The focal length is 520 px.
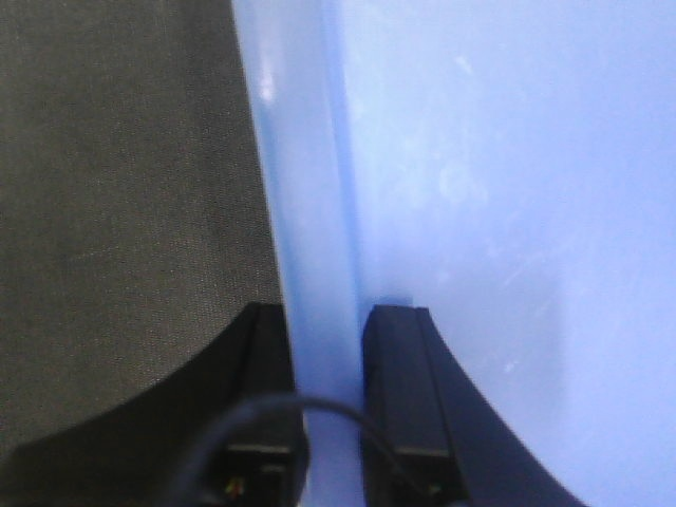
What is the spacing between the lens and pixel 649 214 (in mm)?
129

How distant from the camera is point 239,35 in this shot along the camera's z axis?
164 mm

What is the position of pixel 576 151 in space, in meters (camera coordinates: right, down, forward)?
(0.060, -0.019, 0.126)

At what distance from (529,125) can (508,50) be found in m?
0.018

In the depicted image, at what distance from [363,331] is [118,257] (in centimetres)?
19.6

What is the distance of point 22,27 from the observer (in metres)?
0.262

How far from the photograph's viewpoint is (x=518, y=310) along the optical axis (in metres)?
0.133

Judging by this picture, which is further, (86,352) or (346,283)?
(86,352)

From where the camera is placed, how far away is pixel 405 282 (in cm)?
13.1

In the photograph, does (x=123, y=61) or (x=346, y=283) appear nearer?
(x=346, y=283)

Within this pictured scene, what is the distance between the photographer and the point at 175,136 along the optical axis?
0.239 m

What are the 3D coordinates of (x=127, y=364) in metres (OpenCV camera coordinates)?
(-0.102, 0.069, 0.271)

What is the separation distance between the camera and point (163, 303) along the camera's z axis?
0.884 feet

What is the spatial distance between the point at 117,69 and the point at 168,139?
0.132ft

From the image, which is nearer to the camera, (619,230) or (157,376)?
(619,230)

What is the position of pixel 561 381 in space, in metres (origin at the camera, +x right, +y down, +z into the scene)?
(0.062, 0.040, 0.138)

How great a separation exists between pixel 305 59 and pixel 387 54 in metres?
0.020

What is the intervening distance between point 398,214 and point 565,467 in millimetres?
83

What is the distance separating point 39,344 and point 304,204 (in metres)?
0.217

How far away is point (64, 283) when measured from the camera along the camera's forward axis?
0.886 ft

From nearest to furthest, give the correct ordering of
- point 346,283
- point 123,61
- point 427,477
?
point 427,477
point 346,283
point 123,61

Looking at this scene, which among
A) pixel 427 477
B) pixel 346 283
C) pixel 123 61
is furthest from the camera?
pixel 123 61

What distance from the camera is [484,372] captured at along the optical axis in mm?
137
